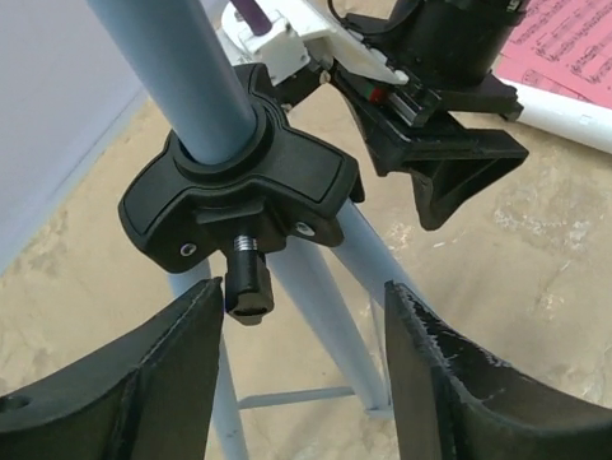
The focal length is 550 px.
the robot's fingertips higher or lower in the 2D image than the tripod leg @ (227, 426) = higher
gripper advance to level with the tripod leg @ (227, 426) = 0.010 meters
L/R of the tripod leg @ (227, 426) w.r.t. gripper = left
